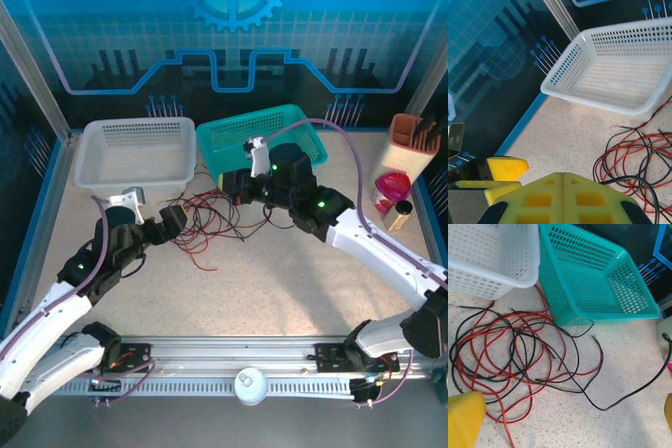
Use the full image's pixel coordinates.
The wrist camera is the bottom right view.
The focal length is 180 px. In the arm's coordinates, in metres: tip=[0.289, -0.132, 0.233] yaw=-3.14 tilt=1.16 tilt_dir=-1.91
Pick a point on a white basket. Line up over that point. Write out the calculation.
White basket: pixel (478, 275)
Where the gripper would land: (475, 431)
Offset right in the image: about -0.066 m
Offset up in the image: about 0.169 m
Image right, in the arm's axes = (cos(yaw), sin(yaw)) = (cos(-3.14), sin(-3.14)) = (-1.000, -0.002)
Image up, in the arm's axes = (-sin(yaw), cos(yaw)) = (0.002, -1.000)
Move = offset right * image right + offset up * image up = -0.066 * (-1.000, -0.002) + 0.169 * (0.002, -1.000) = (0.066, -0.169) m
New position = tip + move = (0.289, -0.132) + (0.066, -0.169) = (0.355, -0.301) m
Distance to move = sqrt(0.066^2 + (-0.169)^2) = 0.181 m
Lined up to begin with (within 0.02 m)? 0.181 >= 0.02, so no
